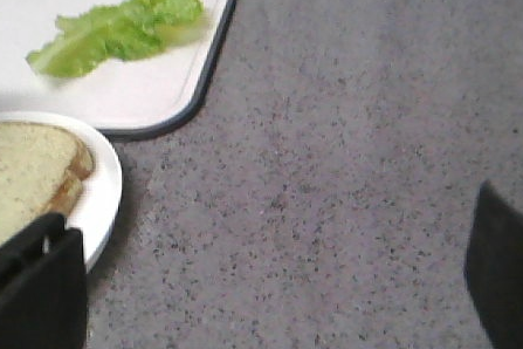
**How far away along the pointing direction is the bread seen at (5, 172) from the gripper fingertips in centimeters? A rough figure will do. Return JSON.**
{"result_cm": 20}

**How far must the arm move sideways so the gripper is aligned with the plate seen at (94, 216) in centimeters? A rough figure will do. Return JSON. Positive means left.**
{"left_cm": 10}

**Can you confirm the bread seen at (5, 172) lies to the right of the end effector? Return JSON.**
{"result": false}

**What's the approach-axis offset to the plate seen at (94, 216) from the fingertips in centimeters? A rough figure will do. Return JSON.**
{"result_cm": 19}

